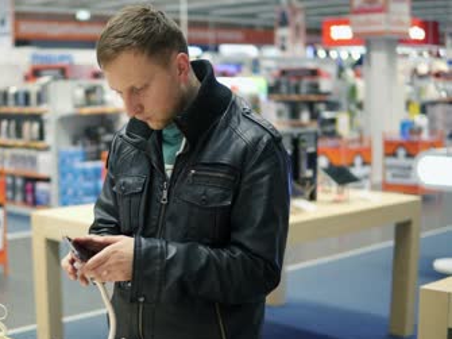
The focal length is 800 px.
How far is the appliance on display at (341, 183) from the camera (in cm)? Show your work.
Edges: (329, 165), (345, 198)
Physical size ≈ 25.3 cm
Apparent size = √((345 − 329)² + (198 − 165)²) = 37 px
Distance = focal length × physical size / apparent size = 800 × 25.3 / 37 = 547.0 cm
